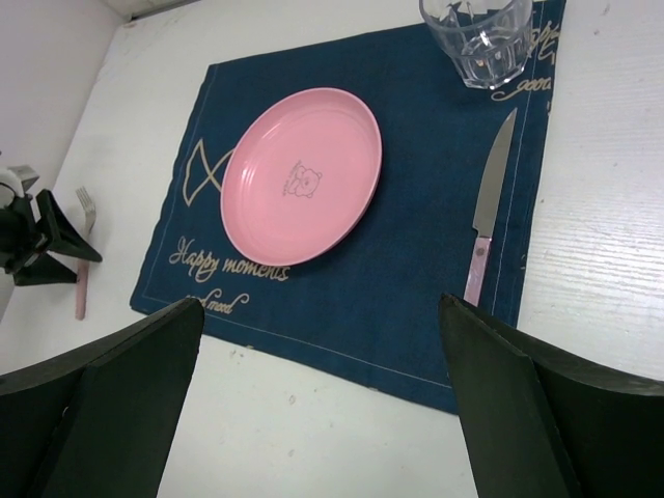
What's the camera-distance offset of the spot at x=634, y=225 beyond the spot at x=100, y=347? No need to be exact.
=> 191 mm
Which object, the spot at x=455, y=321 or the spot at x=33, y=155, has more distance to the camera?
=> the spot at x=33, y=155
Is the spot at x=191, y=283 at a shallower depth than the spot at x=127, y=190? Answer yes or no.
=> yes
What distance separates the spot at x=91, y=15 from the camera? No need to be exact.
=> 769 mm
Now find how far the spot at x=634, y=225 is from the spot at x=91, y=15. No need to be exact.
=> 933 mm
